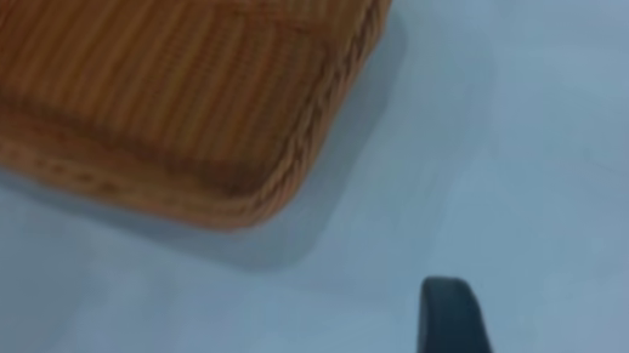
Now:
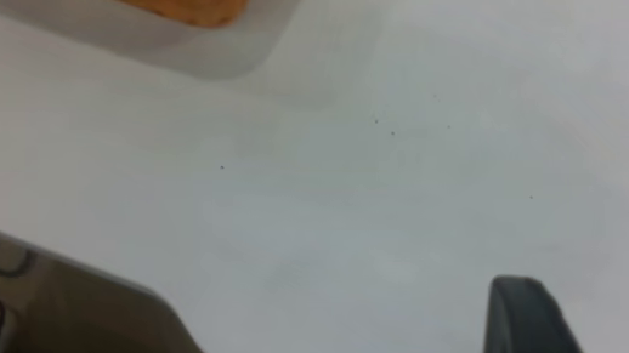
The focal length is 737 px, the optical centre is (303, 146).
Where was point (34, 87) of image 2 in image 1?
[65, 290]
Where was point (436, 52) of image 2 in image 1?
[511, 233]
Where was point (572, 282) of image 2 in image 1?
out of view
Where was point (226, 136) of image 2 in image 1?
[273, 347]
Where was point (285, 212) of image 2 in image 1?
out of view
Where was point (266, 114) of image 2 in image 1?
[317, 318]
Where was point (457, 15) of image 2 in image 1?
[534, 183]
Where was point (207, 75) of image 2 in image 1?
[250, 269]
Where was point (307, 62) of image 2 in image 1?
[362, 249]
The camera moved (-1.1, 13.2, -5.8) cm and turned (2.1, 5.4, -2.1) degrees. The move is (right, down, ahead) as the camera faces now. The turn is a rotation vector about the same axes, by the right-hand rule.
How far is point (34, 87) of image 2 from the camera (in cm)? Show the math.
In image 1: (65, 290)
Lens distortion: small
Without the rotation = (65, 290) rotated by (-2.1, -5.4, 2.1) degrees = (-23, 314)
Disparity in y = 314 - 87 = 227 px
Pixels from centre = 314 - 146 = 168 px
Depth = (focal length * move down - pixels from centre * move ahead) / disparity = (737 * 13.2 - 168 * (-5.8)) / 227 = (9728.4 - (-974.4)) / 227 = 10702.8 / 227 = 47.1 cm
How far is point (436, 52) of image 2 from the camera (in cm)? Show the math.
In image 1: (511, 233)
Lens distortion: small
Without the rotation = (511, 233) rotated by (-2.1, -5.4, 2.1) degrees = (435, 265)
Disparity in y = 265 - 52 = 213 px
Pixels from centre = 265 - 146 = 119 px
Depth = (focal length * move down - pixels from centre * move ahead) / disparity = (737 * 13.2 - 119 * (-5.8)) / 213 = (9728.4 - (-690.2)) / 213 = 10418.6 / 213 = 48.9 cm
